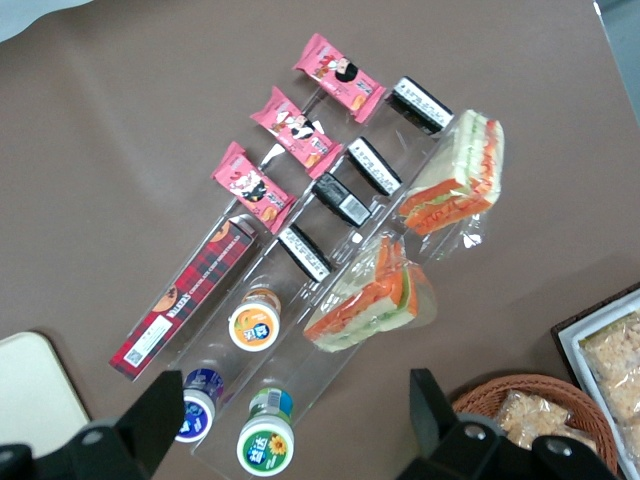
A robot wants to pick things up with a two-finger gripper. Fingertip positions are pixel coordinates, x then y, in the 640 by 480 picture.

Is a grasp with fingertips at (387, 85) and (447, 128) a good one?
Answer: No

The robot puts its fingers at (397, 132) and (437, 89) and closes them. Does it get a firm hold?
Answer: Yes

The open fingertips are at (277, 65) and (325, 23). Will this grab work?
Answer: No

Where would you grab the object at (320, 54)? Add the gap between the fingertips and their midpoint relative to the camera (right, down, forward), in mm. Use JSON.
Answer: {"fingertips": [[315, 105], [361, 62]], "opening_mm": 88, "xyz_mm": [19, -218, 534]}

